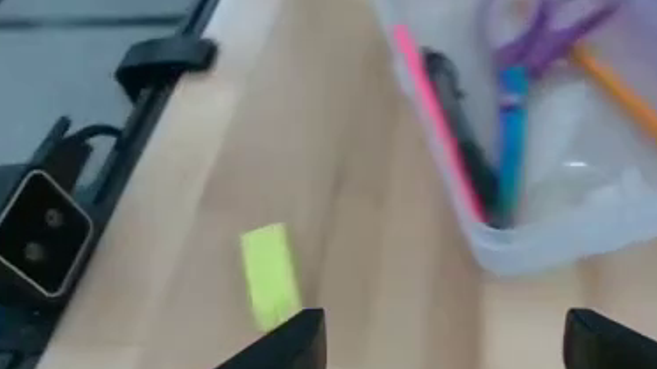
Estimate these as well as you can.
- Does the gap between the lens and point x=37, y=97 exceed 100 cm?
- Yes
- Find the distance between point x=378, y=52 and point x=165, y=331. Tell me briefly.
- Around 19.6 cm.
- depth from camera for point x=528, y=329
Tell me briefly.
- Its depth is about 20.8 cm.
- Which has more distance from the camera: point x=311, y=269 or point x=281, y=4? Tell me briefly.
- It would be point x=281, y=4.
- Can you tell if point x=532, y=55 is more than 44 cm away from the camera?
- No
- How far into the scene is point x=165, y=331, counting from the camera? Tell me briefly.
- Around 24.1 cm.
